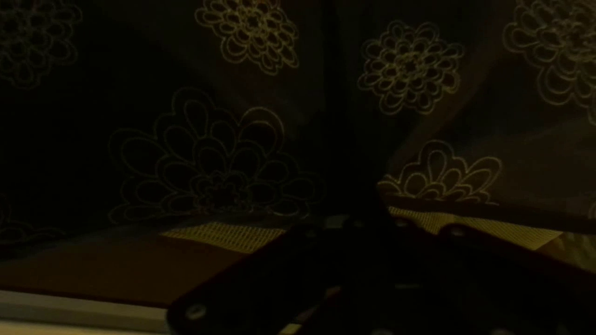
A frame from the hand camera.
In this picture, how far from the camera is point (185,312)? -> 8.4 cm or so.
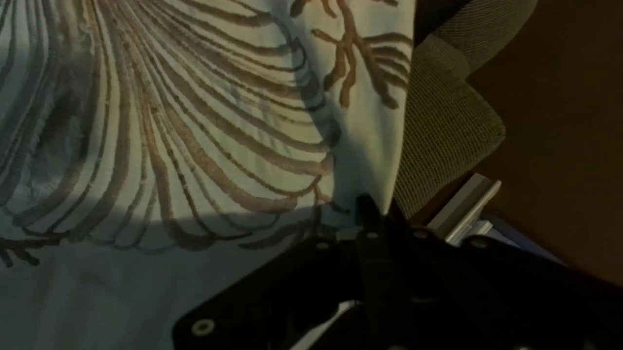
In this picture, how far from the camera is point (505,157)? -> 74.4 cm or so.
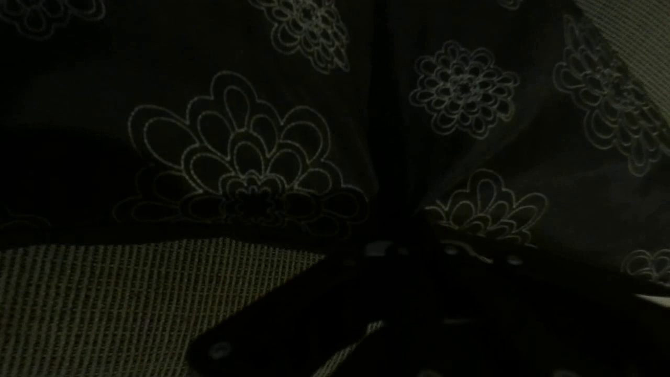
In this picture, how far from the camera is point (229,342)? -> 8.7 cm or so.
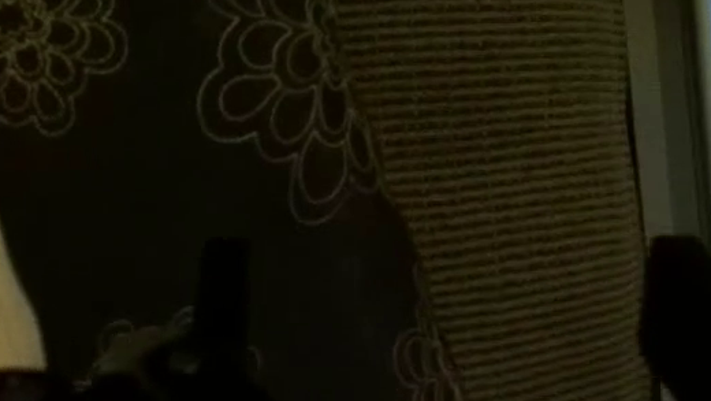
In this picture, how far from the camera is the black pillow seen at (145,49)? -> 21.2 cm or so.
